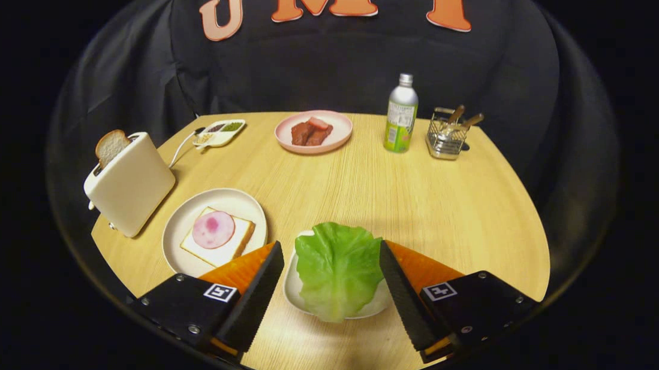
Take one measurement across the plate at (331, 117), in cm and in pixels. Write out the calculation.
Real size ≈ 20.7 cm
Opposite edges: (274, 132), (351, 132)
Size in the image = 351 - 274 = 77 px
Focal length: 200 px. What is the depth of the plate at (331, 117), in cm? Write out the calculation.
Distance from the camera = focal length · real size / size in the image = 200 · 20.7 / 77 = 53.8 cm
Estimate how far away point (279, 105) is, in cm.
76.7
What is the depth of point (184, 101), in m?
0.793
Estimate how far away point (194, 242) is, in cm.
22.2
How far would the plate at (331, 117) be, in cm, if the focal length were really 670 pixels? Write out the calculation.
Distance from the camera = focal length · real size / size in the image = 670 · 20.7 / 77 = 180.1 cm
